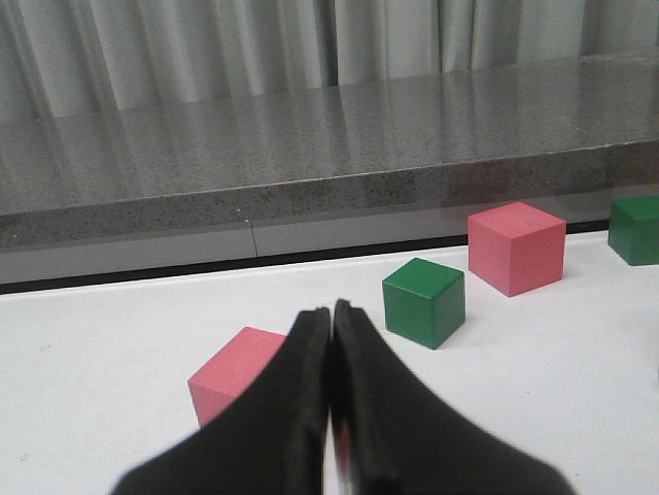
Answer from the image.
Tell me how far into the scene the surface at column 376, row 51 sits, measured from the camera. Use inches. Reply in plain English.

The camera is 40 inches from the surface at column 376, row 51.

camera to the surface at column 617, row 413 distance pls
Use inches. Reply in plain English.

13 inches or so.

What's the additional depth of the surface at column 333, row 264 compared with the surface at column 480, row 417 (inches)? Reply in plain English.

8 inches.

Please tell me the depth of the surface at column 513, row 405 as seen from the camera. Use inches. Reply in plain English.

Maybe 14 inches.

